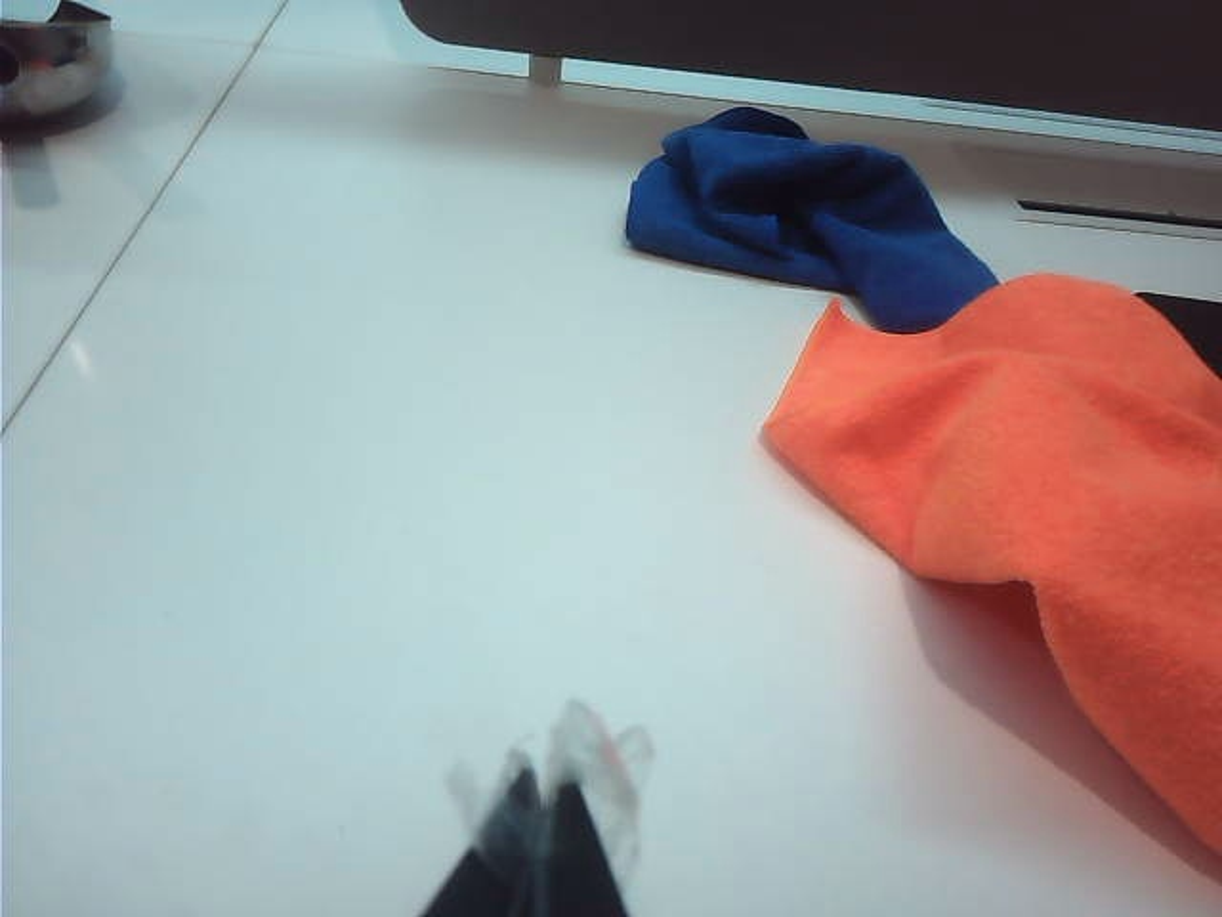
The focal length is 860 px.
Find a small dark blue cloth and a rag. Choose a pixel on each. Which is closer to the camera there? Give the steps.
Small dark blue cloth: pixel (802, 201), depth ≈ 48.2 cm
Rag: pixel (1043, 480), depth ≈ 27.1 cm
Compare the depths: 27.1 < 48.2
Closer to the camera: rag
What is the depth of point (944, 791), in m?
0.264
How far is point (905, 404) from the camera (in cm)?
33.5
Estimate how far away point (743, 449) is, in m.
0.367
